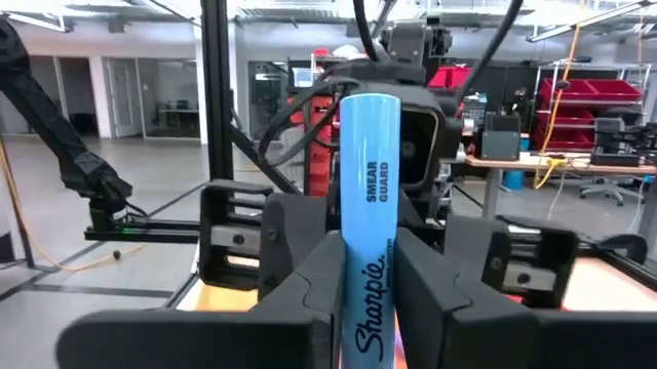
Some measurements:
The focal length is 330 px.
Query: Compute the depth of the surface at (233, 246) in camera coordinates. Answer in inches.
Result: 7.1
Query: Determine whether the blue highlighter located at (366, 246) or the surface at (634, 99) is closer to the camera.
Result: blue highlighter located at (366, 246)
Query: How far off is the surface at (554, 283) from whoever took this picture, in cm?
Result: 15.9
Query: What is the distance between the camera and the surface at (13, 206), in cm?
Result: 206.1
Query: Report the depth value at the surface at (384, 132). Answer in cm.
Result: 9.1
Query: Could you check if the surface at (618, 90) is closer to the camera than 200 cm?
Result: no
